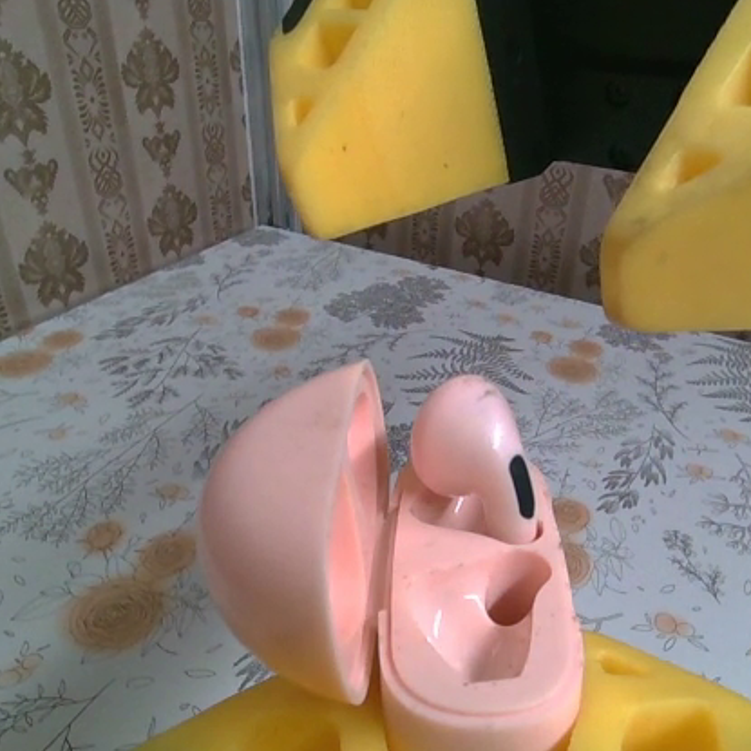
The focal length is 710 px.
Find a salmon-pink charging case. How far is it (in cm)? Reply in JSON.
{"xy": [333, 572], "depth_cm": 6.1}
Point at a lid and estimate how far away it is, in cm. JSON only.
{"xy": [294, 509], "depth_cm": 6.2}
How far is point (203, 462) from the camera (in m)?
0.43
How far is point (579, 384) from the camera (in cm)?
54.4
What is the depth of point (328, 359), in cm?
54.7
